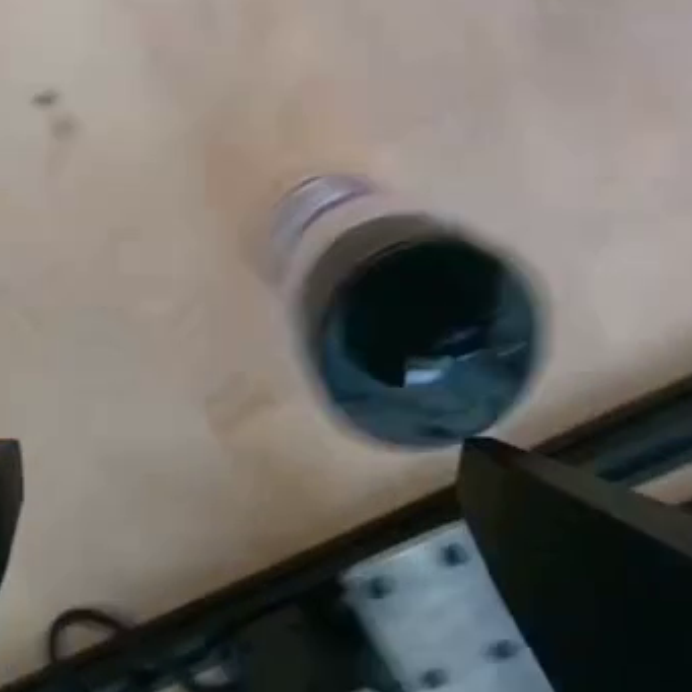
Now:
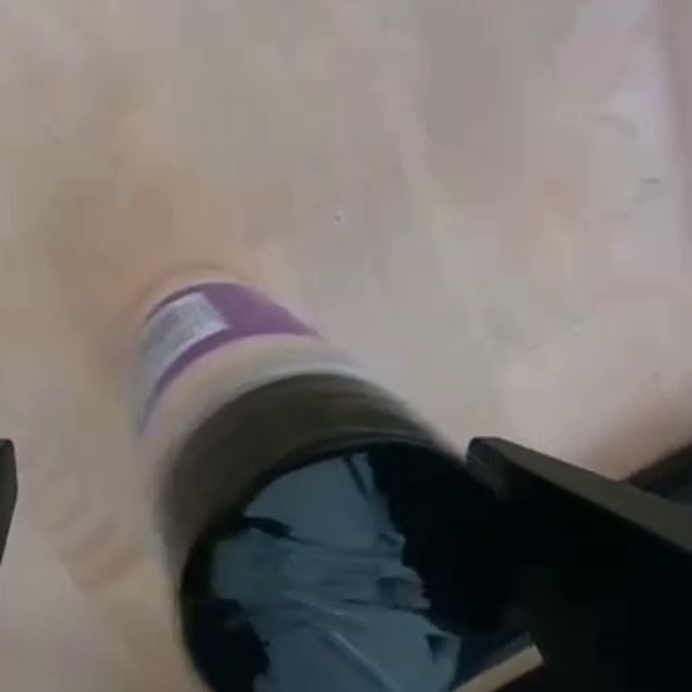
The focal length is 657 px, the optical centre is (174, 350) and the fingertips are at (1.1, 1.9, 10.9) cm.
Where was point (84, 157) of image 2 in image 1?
[236, 72]
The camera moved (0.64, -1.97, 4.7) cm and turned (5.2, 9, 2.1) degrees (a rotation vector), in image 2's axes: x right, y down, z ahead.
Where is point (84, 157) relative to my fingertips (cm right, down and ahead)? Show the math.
In image 1: (236, 72)
Lens distortion: small
Corrected for the turn = (236, 72) rotated by (-5.2, -9, -2.1) degrees = (123, 140)
Parallax in x = 123 − 84 = 39 px
Pixels from centre = 123 − 174 = -51 px
Depth = (focal length × move right − pixels from centre × move ahead) ÷ parallax = (657 × 0.64 − (-51) × 4.7) ÷ 39 = (420.48 − (-239.7)) ÷ 39 = 660.18 ÷ 39 = 16.9 cm
Right of the camera = (x − centre x) × depth ÷ focal length = (84 − 174) × 16.9 ÷ 657 = -2.3 cm
Down from the camera = (y − centre y) × depth ÷ focal length = (157 − 350) × 16.9 ÷ 657 = -5.0 cm
Offset = (right, down, depth) − fingertips = (-2.3, -5.0, 16.9) − (1.1, 1.9, 10.9) = (-3.4, -6.9, 6.0) cm
Between the fingers? no
